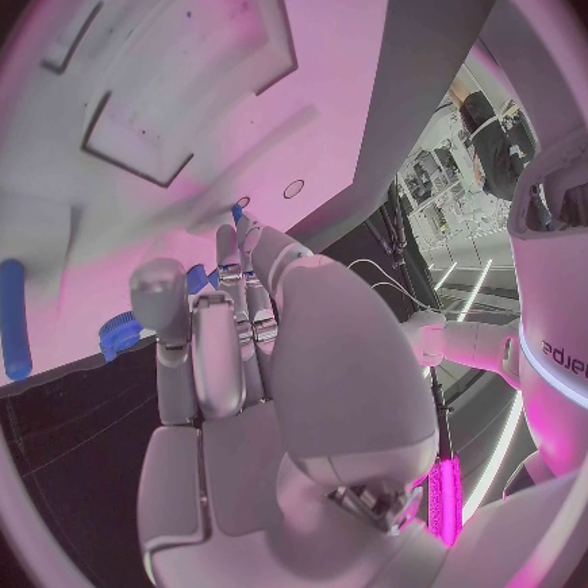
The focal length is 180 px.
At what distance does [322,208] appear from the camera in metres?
0.266

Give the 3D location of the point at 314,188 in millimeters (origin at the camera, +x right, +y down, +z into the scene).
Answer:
(22, -92, 186)

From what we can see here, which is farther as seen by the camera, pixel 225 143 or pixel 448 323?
pixel 448 323

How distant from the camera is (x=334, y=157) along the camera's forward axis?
0.153 meters

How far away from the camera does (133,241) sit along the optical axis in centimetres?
8.9

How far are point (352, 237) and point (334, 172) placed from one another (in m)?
0.568

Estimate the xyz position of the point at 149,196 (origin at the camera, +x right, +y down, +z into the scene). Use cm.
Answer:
(-7.7, -4.1, 7.4)

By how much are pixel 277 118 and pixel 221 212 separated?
0.228 feet

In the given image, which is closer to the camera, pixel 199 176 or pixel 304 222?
pixel 199 176

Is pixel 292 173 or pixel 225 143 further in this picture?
pixel 292 173

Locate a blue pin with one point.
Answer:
[11, 321]

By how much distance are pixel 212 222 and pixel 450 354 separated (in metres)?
0.541

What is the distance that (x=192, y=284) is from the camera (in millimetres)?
166

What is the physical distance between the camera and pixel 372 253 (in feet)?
2.331

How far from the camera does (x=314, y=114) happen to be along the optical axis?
94 millimetres

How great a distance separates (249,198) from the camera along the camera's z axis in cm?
13.1

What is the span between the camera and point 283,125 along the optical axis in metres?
0.089

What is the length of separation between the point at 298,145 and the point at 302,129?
0.012m
